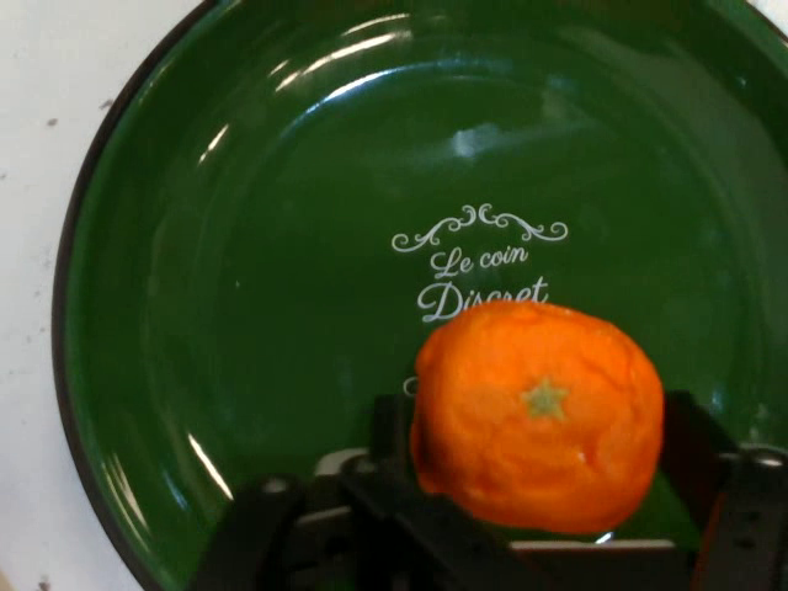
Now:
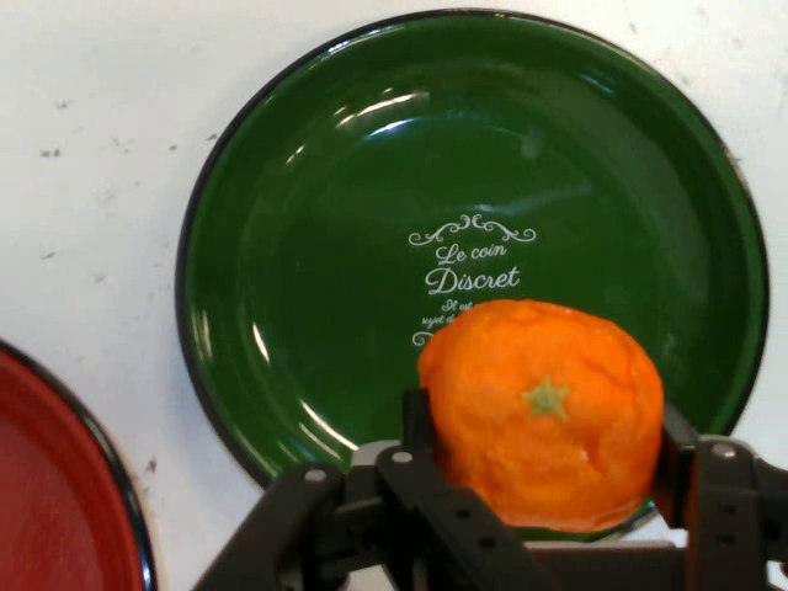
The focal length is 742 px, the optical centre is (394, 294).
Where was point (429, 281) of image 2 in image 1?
[422, 302]
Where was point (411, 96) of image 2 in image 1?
[387, 38]
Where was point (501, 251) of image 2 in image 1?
[521, 256]
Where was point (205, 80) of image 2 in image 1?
[93, 24]
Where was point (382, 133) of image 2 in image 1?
[346, 93]
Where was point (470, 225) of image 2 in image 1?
[477, 221]
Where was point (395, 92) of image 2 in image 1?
[364, 33]
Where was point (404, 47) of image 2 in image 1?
out of view
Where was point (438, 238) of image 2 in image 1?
[433, 240]
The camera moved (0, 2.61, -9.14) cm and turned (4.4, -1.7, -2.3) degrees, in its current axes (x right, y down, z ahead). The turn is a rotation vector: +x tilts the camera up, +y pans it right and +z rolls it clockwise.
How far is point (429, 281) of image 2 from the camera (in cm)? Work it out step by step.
Same point in image 1: (422, 302)
Lens distortion: small
Corrected for the turn = (422, 302) rotated by (-4.4, 1.7, 2.3) degrees = (443, 361)
Shift in y = 361 - 281 = 80 px
Pixels from centre = 361 - 294 = 67 px
Depth = (focal length * move down - pixels from centre * move ahead) / shift = (742 * 2.61 - 67 * (-9.14)) / 80 = (1936.62 - (-612.38)) / 80 = 2549 / 80 = 31.9 cm
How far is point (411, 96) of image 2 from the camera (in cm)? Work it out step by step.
Same point in image 1: (387, 38)
Lens distortion: small
Corrected for the turn = (387, 38) rotated by (-4.4, 1.7, 2.3) degrees = (418, 101)
Shift in x = 418 - 411 = 7 px, too small to triangulate
Depth by eye ≈ 33.3 cm
